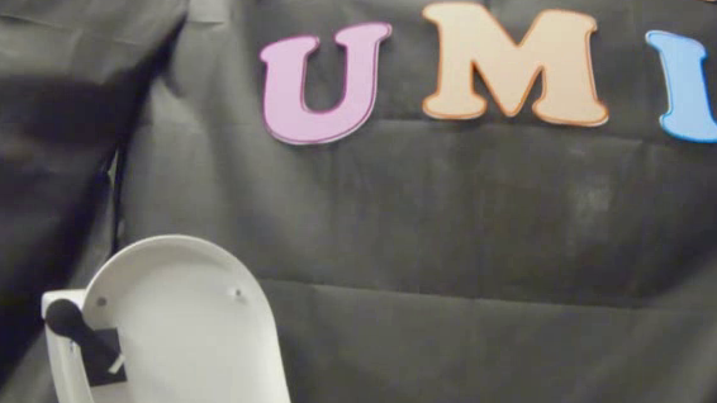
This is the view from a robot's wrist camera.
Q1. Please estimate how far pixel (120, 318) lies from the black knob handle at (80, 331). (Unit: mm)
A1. About 69 mm

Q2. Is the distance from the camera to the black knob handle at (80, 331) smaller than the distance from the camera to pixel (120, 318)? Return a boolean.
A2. True

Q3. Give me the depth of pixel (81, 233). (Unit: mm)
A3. About 842 mm

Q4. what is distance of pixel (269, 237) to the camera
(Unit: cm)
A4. About 84 cm

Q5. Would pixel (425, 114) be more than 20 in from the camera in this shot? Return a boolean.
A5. True

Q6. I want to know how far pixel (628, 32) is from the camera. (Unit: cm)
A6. About 68 cm

